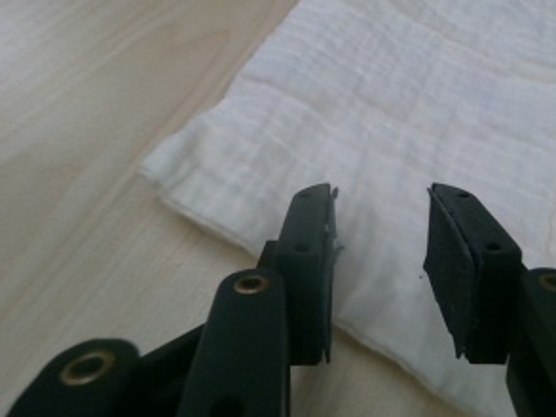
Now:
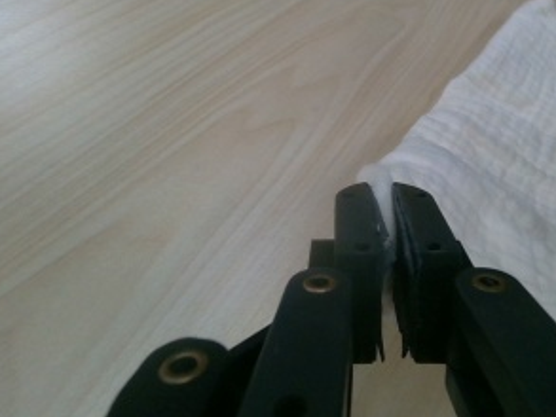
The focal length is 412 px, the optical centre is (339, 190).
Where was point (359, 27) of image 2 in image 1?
out of view
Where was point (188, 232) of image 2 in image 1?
[107, 155]
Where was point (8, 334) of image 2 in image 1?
out of view
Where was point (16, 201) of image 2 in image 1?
out of view
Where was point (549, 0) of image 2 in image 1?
out of view
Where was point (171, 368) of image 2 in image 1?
on the gripper
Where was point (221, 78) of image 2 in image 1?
out of view
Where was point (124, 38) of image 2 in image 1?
out of view
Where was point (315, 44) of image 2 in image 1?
out of view
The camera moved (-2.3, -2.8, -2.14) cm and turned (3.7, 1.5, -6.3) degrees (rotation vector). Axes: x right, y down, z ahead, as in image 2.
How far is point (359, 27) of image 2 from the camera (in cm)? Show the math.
Match in image 1: out of view, so can't triangulate
Depth by eye ≈ 24.9 cm
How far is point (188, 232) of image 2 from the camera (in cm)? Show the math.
Match in image 1: (107, 155)
Lens distortion: small
Corrected for the turn = (107, 155) rotated by (-3.7, -1.5, 6.3) degrees = (98, 155)
Parallax in x = 98 - 188 = -90 px
Pixels from centre = 98 - 339 = -241 px
Depth = (focal length × move right - pixels from centre × move ahead) / parallax = (412 × (-2.3) - (-241) × (-2.14)) / (-90) = (-947.6 - 515.74) / (-90) = -1463.34 / (-90) = 16.3 cm
